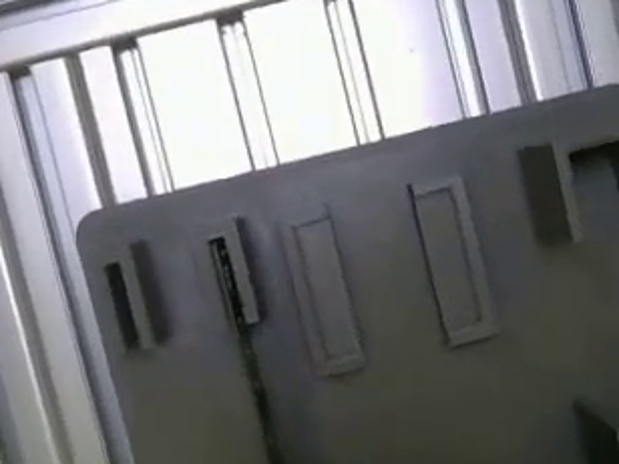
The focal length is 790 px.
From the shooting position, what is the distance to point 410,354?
28.3 cm

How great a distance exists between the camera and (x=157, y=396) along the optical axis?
28.3 cm

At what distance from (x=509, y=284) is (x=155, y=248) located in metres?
0.127

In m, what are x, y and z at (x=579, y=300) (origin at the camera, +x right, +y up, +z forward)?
(0.097, -0.025, 0.284)

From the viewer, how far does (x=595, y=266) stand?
284 millimetres

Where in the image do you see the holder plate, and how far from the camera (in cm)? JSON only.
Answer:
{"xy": [461, 426], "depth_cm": 28.4}

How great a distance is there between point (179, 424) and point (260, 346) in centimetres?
4.1

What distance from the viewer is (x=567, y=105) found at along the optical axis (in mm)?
284

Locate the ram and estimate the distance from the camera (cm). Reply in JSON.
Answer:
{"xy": [254, 386], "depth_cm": 28.3}

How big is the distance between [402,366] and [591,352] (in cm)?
6.8

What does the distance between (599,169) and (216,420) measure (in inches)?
6.48

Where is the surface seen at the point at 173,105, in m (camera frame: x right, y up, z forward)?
(-0.050, 0.046, 0.290)

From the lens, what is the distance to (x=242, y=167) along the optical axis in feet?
0.952

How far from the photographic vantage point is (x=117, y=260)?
26.1 centimetres

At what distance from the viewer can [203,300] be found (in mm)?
283

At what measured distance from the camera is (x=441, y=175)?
27.9 centimetres
